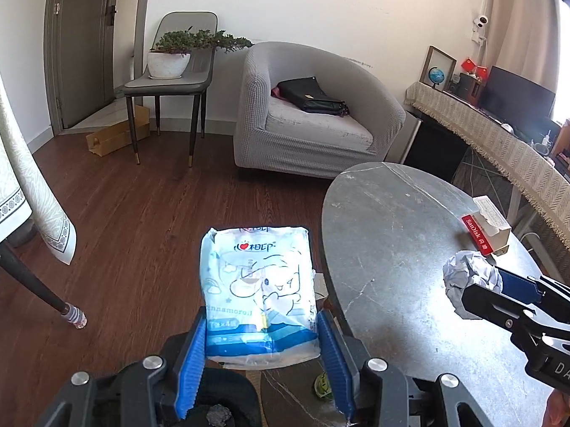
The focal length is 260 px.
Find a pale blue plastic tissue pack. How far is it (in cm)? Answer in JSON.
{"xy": [257, 274], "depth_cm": 12.2}
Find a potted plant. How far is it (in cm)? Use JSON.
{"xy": [168, 57], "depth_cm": 90.9}
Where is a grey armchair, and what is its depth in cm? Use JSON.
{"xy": [276, 135], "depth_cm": 96.9}
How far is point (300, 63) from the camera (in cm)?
115.0
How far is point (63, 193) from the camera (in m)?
0.98
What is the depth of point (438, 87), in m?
1.17
